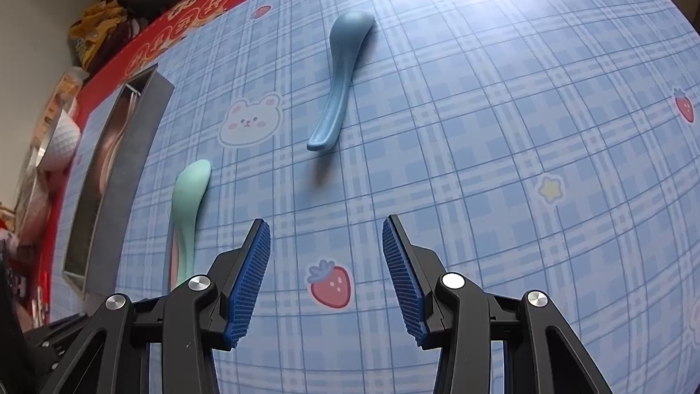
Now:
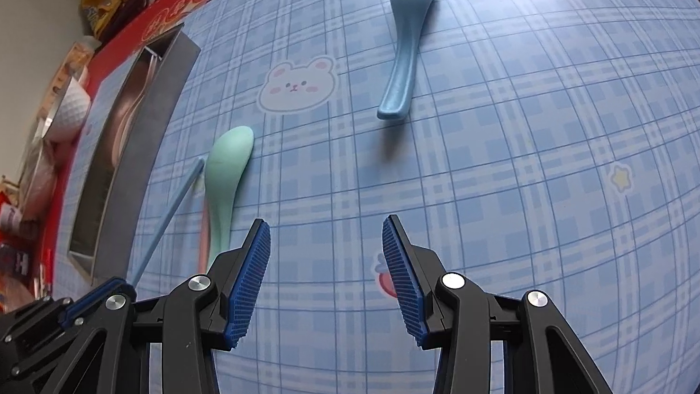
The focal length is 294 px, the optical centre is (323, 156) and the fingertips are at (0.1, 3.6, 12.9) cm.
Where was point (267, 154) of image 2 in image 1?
[224, 183]
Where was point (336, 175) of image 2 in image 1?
[277, 200]
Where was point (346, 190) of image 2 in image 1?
[284, 212]
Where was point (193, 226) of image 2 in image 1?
[165, 247]
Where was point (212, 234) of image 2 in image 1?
[180, 253]
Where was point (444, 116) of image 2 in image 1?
[369, 143]
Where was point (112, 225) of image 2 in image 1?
[101, 247]
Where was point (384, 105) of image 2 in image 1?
[313, 137]
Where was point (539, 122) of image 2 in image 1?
[460, 142]
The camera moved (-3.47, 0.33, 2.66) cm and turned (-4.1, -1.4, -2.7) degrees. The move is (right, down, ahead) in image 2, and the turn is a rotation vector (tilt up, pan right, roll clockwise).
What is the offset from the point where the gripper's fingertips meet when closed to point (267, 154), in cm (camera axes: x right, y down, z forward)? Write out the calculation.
Same point in image 1: (224, 183)
Lens distortion: too large to triangulate
Depth ≈ 19.9 cm
Right of the camera = (x − centre x) × depth ÷ focal length = (267 − 323) × 19.9 ÷ 294 = -3.8 cm
Down from the camera = (y − centre y) × depth ÷ focal length = (154 − 156) × 19.9 ÷ 294 = -0.1 cm
Offset = (right, down, depth) − fingertips = (-3.8, -0.1, 19.9) − (0.1, 3.6, 12.9) = (-3.9, -3.7, 7.0) cm
Between the fingers? no
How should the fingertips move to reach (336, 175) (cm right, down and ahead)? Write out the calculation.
Same point in image 1: (277, 200)
Lens distortion: small
With the camera's turn undone = (277, 200) rotated by (4.1, 1.4, 2.7) degrees = (283, 177)
Shift in x = 283 − 336 = -53 px
Pixels from centre = 283 − 323 = -40 px
Depth = (focal length × move right − pixels from centre × move ahead) ÷ shift = (294 × (-3.47) − (-40) × 2.66) ÷ (-53) = (-1020.18 − (-106.4)) ÷ (-53) = -913.78 ÷ (-53) = 17.2 cm
Right of the camera = (x − centre x) × depth ÷ focal length = (336 − 323) × 17.2 ÷ 294 = 0.8 cm
Down from the camera = (y − centre y) × depth ÷ focal length = (175 − 156) × 17.2 ÷ 294 = 1.1 cm
Offset = (right, down, depth) − fingertips = (0.8, 1.1, 17.2) − (0.1, 3.6, 12.9) = (0.7, -2.5, 4.3) cm
Between the fingers? no
